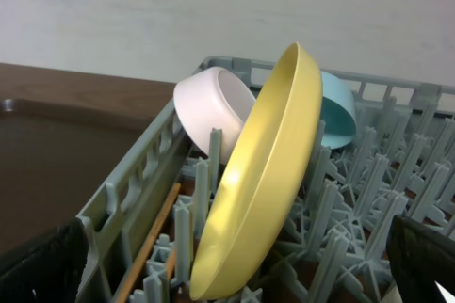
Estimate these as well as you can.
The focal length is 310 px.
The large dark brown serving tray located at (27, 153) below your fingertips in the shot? no
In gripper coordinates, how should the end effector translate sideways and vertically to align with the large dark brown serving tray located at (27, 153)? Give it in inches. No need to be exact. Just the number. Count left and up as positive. [+10, -5]
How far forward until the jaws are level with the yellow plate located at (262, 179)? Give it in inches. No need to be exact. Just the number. 2
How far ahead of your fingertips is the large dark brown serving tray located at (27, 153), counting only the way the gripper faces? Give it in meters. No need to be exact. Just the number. 0.27
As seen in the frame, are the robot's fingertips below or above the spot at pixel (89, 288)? above
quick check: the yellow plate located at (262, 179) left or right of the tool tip right
